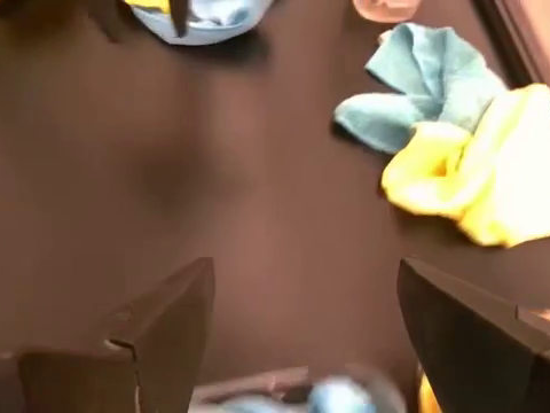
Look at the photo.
**Is the yellow cloth @ (499, 179) on the gripper's right or left side?
A: left
B: right**
B

**Is the teal towel @ (425, 62) on the gripper's right or left side?
A: right
B: left**
A

**In this picture, how far from the camera is the yellow cloth @ (499, 179)?
A: 19.9 cm
B: 31.6 cm
C: 50.0 cm**
B

**Would the teal towel @ (425, 62) remain out ahead of the end effector after it moves 20 cm forward?
A: Yes
B: No**
A

